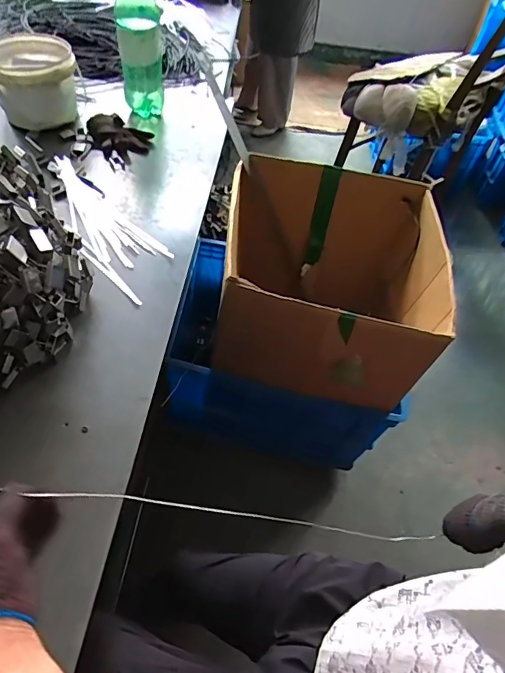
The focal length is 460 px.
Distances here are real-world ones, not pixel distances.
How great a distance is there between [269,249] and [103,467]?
0.906 meters

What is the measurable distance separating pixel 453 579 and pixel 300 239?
3.507ft

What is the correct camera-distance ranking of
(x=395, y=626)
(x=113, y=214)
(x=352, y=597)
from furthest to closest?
(x=113, y=214)
(x=352, y=597)
(x=395, y=626)

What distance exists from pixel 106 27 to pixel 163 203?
930 mm

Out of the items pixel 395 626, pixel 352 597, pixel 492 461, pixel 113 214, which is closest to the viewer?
pixel 395 626

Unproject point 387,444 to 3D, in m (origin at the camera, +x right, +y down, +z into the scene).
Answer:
(0.482, 0.393, 1.659)

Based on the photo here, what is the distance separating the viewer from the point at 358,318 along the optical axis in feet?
2.990

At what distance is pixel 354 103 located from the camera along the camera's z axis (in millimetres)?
2046

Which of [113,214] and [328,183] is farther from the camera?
[328,183]

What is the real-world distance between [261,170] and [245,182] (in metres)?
0.056

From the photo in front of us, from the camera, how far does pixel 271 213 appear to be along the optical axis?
133.6 centimetres

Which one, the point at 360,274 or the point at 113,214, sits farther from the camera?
the point at 360,274

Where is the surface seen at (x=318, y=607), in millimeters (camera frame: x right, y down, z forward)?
(83, 339, 554)

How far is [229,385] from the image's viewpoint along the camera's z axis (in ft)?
3.976

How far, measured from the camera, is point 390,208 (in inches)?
49.16

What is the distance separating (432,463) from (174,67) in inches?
63.46

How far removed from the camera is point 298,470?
147.2 cm

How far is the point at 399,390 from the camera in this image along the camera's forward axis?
3.522 ft

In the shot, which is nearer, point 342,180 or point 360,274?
point 342,180

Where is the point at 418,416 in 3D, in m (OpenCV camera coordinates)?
(0.629, 0.308, 1.774)

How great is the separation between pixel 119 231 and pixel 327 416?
28.92 inches

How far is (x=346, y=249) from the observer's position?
137.9cm

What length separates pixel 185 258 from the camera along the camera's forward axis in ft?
3.144
